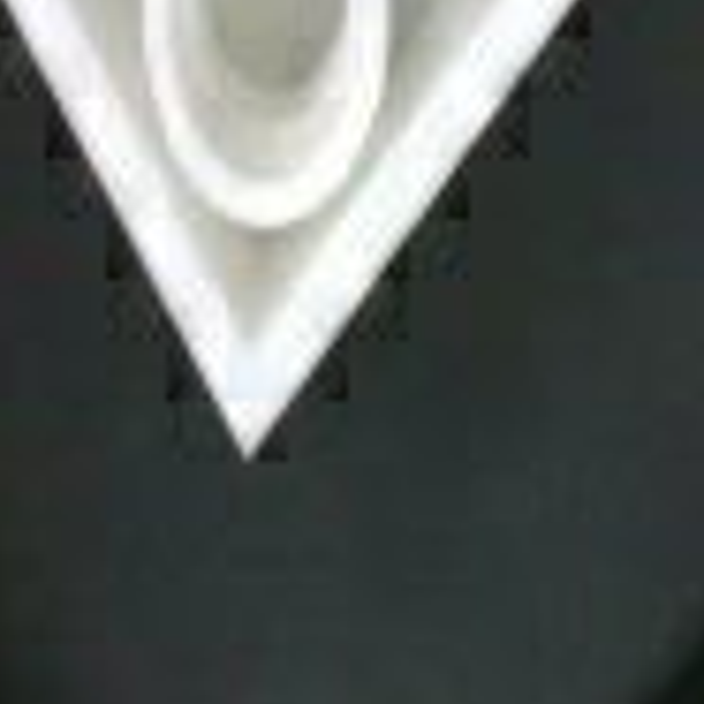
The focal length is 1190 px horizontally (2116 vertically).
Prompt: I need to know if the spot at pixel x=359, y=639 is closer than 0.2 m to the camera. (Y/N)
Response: N.

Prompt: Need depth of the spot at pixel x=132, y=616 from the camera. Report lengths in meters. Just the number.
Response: 0.259

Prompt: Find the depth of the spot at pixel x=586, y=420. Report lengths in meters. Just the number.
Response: 0.253

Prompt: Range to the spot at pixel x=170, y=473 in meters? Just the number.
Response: 0.252

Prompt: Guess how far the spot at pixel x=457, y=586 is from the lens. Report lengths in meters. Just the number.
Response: 0.259

